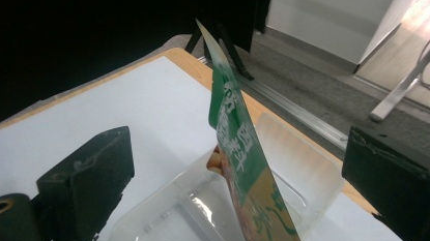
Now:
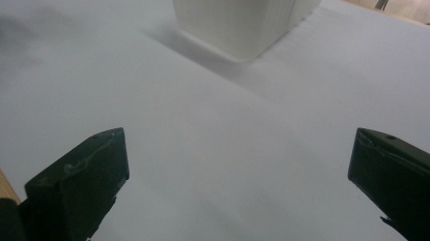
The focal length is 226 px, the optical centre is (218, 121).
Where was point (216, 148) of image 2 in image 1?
out of view
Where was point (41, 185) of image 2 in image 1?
on the gripper
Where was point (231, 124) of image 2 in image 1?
out of view
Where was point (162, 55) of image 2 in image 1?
out of view
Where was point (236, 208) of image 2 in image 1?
out of view
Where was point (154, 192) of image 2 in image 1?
out of view
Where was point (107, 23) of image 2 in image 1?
hidden
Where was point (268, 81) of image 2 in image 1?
out of view
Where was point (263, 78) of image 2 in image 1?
out of view
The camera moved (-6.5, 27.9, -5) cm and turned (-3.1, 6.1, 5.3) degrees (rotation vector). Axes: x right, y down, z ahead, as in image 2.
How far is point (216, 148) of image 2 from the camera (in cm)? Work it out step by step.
Same point in image 1: out of view, so can't triangulate
Depth by eye ≈ 21.1 cm
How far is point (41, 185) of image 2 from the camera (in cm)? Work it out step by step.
Same point in image 1: it moves with the camera, so can't triangulate
Depth by eye ≈ 5.2 cm
